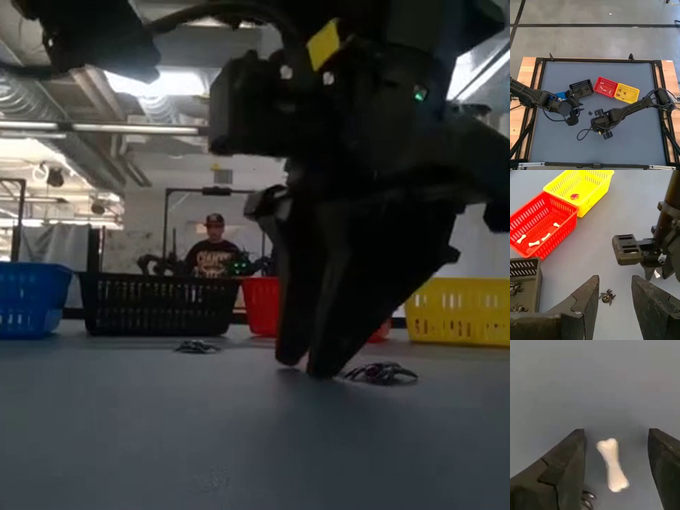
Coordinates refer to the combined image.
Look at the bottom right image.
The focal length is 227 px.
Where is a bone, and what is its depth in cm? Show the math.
Pixel: (613, 464)
Edges: (605, 440), (619, 491)
Apparent size = sqrt((619 - 605)^2 + (491 - 440)^2) = 53 px
Physical size ≈ 2.6 cm
Distance = focal length * physical size / apparent size = 227 * 2.6 / 53 = 11.1 cm
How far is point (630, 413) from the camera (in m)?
0.109
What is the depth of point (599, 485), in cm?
11.0
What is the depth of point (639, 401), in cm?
10.8
